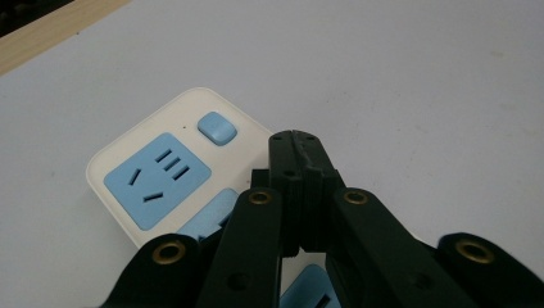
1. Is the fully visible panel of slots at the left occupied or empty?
It is empty, with nothing plugged into it.
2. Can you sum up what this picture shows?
A black gripper is held over a white power strip with light blue sockets, lying on a pale surface.
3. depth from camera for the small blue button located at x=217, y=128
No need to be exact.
about 0.12 metres
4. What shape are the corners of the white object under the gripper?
Smoothly rounded
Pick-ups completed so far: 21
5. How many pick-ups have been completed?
21 pick-ups
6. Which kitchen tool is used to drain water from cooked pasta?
A colander
